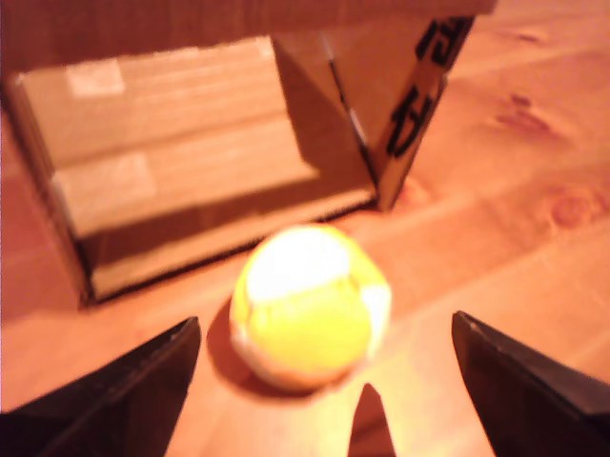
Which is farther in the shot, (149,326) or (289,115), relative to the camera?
(289,115)

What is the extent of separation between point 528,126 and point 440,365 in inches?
7.89

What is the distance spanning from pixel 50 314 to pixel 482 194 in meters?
0.223

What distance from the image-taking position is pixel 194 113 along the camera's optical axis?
0.195 meters

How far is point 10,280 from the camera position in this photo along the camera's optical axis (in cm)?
17.2

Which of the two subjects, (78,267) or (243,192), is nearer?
(78,267)

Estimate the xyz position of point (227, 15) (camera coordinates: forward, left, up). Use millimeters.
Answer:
(106, 20, 53)

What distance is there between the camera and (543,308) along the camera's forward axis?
206 mm

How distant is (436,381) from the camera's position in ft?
0.572

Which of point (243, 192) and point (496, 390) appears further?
point (243, 192)

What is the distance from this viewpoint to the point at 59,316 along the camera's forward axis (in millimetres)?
167

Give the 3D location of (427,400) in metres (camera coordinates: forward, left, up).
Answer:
(0.169, -0.047, -0.066)

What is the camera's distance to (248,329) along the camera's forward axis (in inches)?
5.47

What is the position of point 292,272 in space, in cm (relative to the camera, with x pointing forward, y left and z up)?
(14.4, 0.5, -1.4)

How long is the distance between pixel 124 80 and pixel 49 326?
104 millimetres

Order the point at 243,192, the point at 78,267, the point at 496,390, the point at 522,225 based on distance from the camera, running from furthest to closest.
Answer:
1. the point at 522,225
2. the point at 243,192
3. the point at 78,267
4. the point at 496,390

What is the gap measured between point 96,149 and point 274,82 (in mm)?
87

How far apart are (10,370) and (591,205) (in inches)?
11.84

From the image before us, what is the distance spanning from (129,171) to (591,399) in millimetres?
173

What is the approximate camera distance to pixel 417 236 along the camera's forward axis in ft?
0.725

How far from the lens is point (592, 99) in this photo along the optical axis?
336 mm

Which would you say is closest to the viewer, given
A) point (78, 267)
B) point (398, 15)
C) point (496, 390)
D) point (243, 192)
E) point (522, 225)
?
point (496, 390)

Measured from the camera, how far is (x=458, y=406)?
0.557 ft
